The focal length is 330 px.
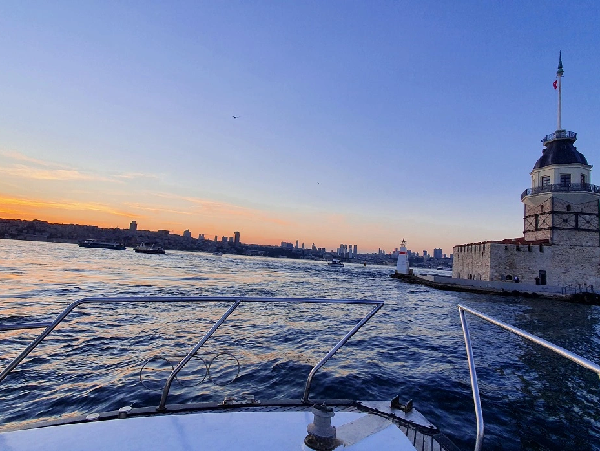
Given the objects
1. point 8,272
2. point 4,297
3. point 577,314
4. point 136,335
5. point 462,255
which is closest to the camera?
point 136,335

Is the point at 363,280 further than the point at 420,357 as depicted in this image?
Yes

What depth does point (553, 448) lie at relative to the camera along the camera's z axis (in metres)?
4.11

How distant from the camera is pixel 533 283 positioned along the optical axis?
2844cm

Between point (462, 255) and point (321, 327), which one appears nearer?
point (321, 327)

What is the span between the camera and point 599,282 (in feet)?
89.2

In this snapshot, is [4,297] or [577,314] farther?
[577,314]

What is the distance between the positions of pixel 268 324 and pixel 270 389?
5564 mm

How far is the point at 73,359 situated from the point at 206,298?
5911 mm

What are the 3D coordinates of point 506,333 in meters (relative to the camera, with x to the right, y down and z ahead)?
(7.24, 3.79, 11.22)

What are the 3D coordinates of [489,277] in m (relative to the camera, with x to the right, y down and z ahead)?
(17.66, 4.83, 29.76)

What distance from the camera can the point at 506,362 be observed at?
7690mm

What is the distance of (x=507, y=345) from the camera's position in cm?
935

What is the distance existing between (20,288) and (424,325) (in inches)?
724

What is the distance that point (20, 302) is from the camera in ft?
41.2

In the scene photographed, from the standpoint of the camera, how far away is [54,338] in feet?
26.8

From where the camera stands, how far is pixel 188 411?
263cm

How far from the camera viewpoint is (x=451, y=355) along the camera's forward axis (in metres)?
8.03

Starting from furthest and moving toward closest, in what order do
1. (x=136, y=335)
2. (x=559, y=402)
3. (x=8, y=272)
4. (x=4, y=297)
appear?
(x=8, y=272), (x=4, y=297), (x=136, y=335), (x=559, y=402)

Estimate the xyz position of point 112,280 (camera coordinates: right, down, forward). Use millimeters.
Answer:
(-12289, 3642, 22241)

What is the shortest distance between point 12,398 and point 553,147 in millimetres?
39703

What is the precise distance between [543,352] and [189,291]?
16462mm

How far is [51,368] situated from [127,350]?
1.47m
